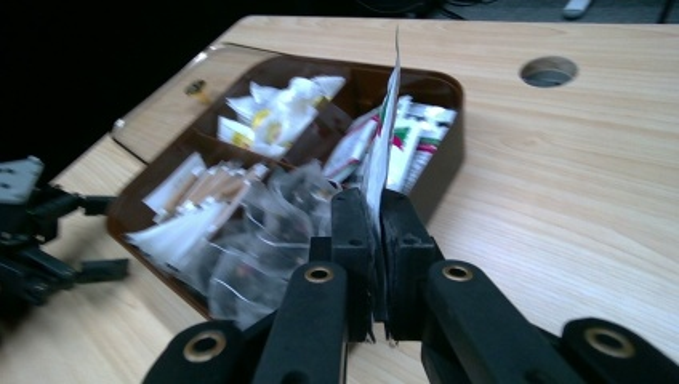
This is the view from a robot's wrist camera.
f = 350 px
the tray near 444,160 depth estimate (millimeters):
262
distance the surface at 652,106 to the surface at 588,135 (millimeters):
56
